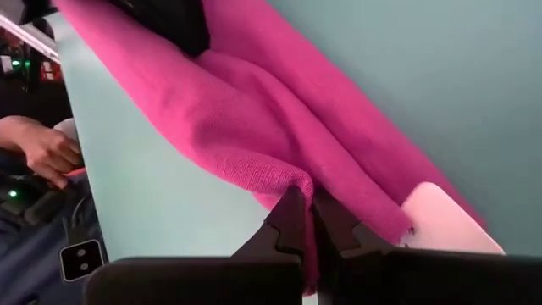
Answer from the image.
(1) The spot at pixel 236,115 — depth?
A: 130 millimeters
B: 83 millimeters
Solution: A
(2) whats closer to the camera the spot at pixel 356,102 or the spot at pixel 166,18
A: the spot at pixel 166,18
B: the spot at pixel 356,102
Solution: B
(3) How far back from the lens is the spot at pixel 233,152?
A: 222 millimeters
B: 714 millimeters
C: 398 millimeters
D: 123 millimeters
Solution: D
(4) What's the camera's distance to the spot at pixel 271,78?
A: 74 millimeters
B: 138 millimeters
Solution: B
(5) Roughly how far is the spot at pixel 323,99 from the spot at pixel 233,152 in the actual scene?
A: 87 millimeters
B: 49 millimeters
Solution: B
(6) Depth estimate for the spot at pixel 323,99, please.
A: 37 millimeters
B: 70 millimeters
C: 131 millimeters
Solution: C
